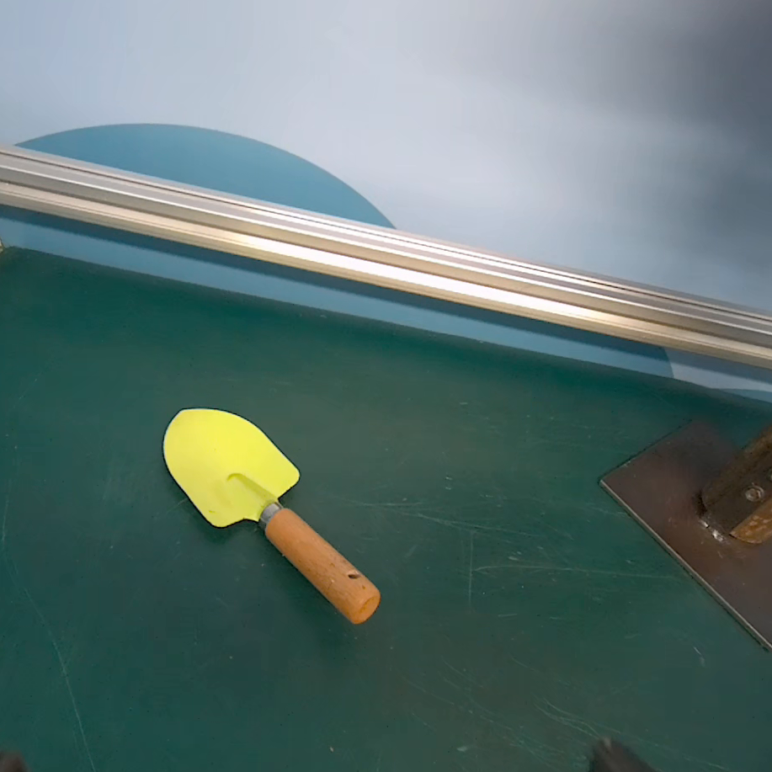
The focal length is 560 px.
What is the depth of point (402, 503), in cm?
38.3
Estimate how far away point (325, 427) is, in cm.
41.6
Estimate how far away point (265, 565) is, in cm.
34.2
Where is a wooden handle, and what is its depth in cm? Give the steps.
Position in the image: (345, 586)
Edge pixels: (270, 518), (373, 612)
Size in the image = sqrt((373 - 270)^2 + (612 - 518)^2) = 139 px
Real size ≈ 8.0 cm
Distance from the camera = focal length * real size / size in the image = 560 * 8.0 / 139 = 32.2 cm
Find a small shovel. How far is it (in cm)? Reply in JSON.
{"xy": [233, 473], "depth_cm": 37.4}
